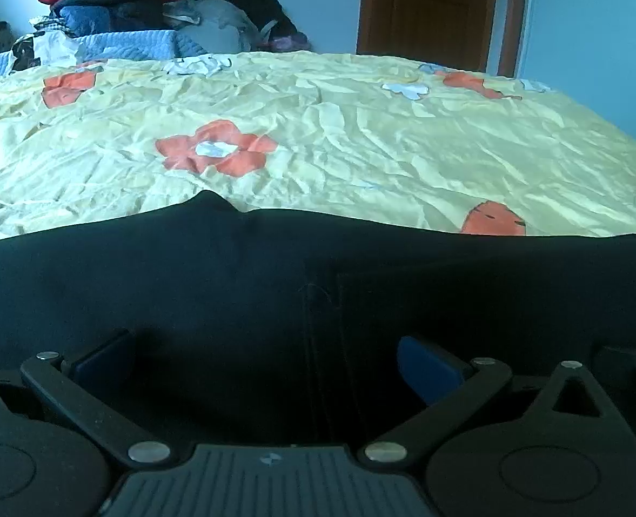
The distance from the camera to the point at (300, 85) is 17.4 inches.
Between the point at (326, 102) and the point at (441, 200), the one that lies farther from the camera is the point at (326, 102).
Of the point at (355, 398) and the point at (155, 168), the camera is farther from the point at (155, 168).
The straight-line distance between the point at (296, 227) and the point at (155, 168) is 5.3 inches.
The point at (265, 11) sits 72.9 inches from the camera.
